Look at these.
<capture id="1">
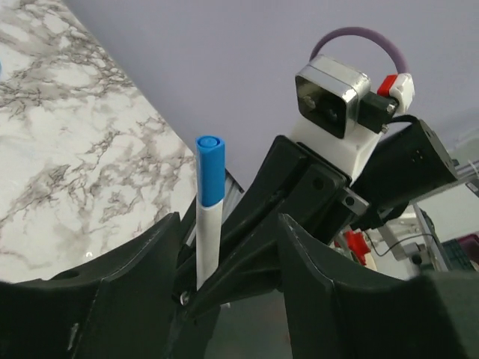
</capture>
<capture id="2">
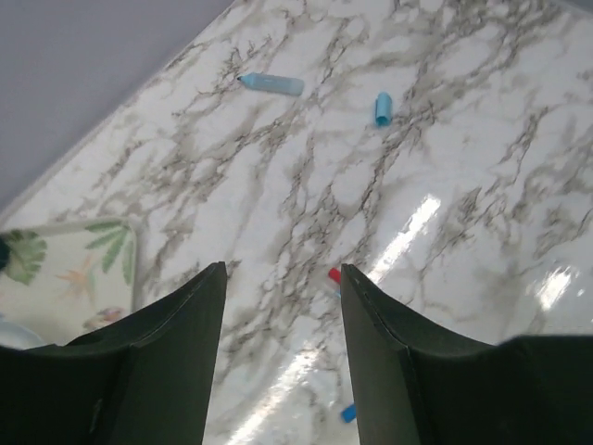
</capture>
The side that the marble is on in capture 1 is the left.
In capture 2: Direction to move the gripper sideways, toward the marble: right.
